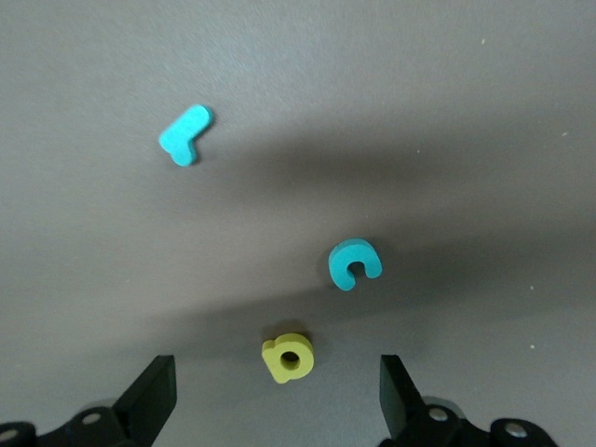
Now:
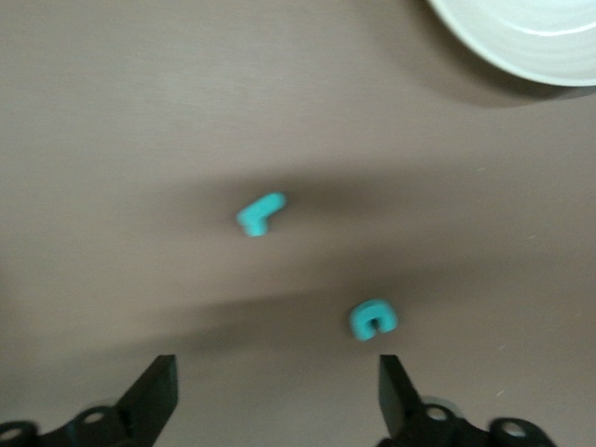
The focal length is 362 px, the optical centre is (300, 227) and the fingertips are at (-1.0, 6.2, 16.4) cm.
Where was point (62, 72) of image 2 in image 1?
out of view
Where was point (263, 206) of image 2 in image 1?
[186, 122]
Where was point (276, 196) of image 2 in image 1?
[199, 107]
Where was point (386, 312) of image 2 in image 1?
[371, 252]
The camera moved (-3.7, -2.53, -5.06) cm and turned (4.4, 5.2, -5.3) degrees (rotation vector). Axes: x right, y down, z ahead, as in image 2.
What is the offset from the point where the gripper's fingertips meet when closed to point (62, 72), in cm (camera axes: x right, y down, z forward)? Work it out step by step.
Match in image 1: out of view, so can't triangulate
Depth by eye ≈ 18.5 cm
Right of the camera ≈ -12.3 cm
Down from the camera ≈ -8.0 cm
From the fingertips = (right, down, depth) − fingertips = (-12.3, -8.0, 18.5) − (-1.0, 6.2, 16.4) = (-11.3, -14.2, 2.1) cm
Is that point where the fingertips would close? no
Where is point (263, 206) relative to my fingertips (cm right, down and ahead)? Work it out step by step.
Match in image 1: (186, 122)
Lens distortion: small
Without the rotation = (186, 122) rotated by (-4.4, -5.2, 5.3) degrees = (161, 137)
Shift in x = 161 − 263 = -102 px
Pixels from centre = 161 − 300 = -139 px
Depth = (focal length × move right − pixels from centre × move ahead) / shift = (362 × (-3.7) − (-139) × (-5.06)) / (-102) = (-1339.4 − 703.34) / (-102) = -2042.74 / (-102) = 20.0 cm
Right of the camera = (x − centre x) × depth / focal length = (263 − 300) × 20.0 / 362 = -2.0 cm
Down from the camera = (y − centre y) × depth / focal length = (206 − 227) × 20.0 / 362 = -1.2 cm
From the fingertips = (right, down, depth) − fingertips = (-2.0, -1.2, 20.0) − (-1.0, 6.2, 16.4) = (-1.0, -7.4, 3.6) cm
Is that point where the fingertips would close? no
